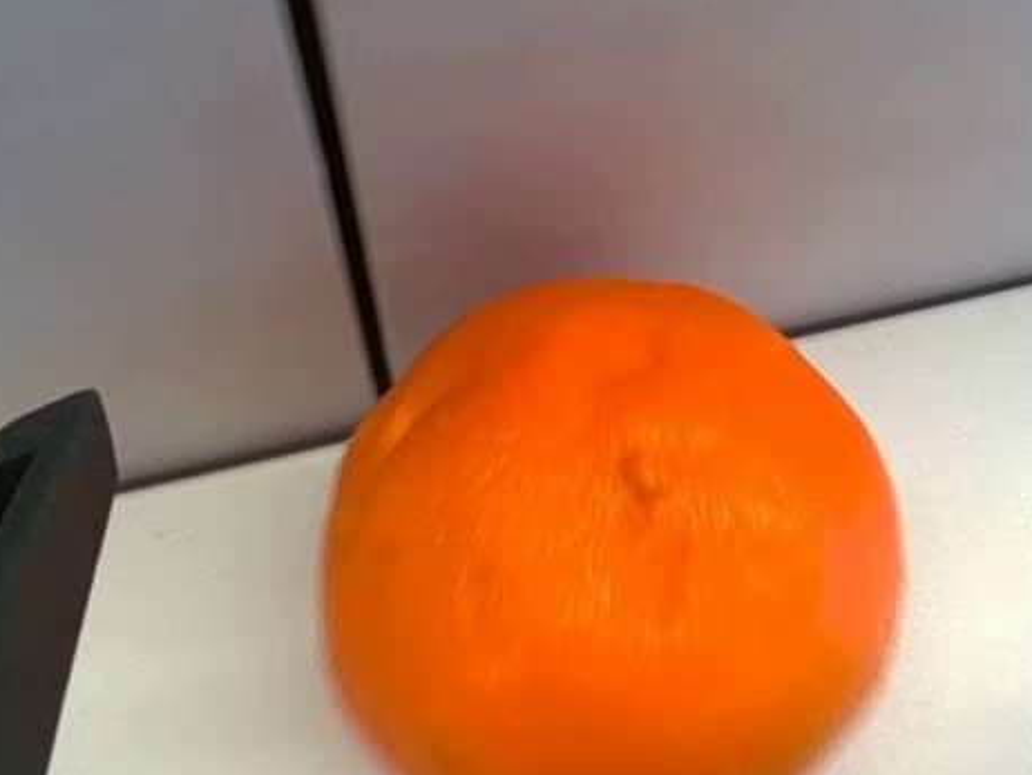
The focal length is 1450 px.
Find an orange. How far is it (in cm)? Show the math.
Pixel: (615, 512)
Opposite edges: (407, 371), (805, 769)
Apparent span = √((805 - 407)² + (769 - 371)²) = 563 px
True span ≈ 6.8 cm
Depth = focal length × true span / apparent span = 1450 × 6.8 / 563 = 17.5 cm
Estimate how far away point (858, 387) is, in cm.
24.8
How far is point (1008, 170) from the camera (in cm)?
21.6
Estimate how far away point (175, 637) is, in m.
0.232
